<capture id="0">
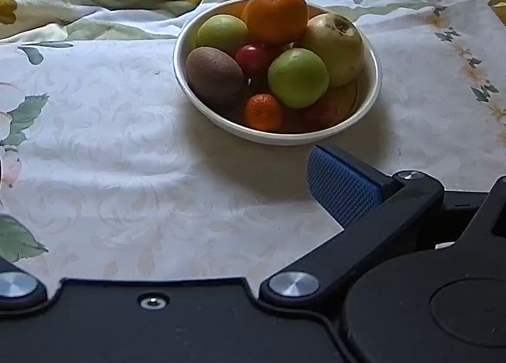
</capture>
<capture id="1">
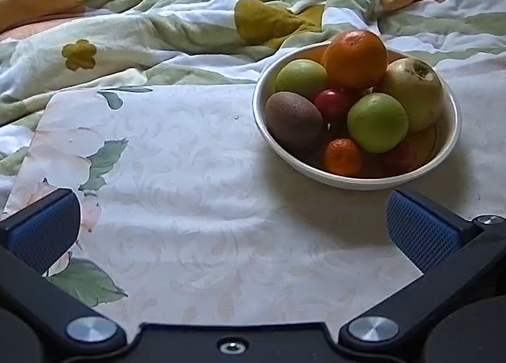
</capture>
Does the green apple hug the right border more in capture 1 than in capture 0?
yes

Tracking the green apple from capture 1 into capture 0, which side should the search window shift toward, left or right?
left

